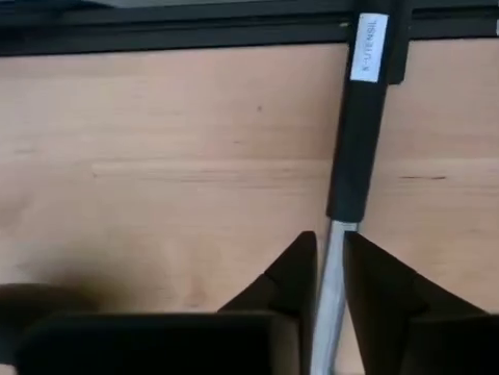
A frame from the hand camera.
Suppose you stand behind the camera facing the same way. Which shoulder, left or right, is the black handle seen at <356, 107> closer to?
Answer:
right
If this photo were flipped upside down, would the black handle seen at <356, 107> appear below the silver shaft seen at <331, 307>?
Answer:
yes
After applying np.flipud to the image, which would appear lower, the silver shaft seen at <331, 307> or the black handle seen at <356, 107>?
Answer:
the black handle
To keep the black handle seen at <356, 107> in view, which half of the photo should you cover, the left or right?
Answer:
left
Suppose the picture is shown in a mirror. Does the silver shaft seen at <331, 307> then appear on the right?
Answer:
no
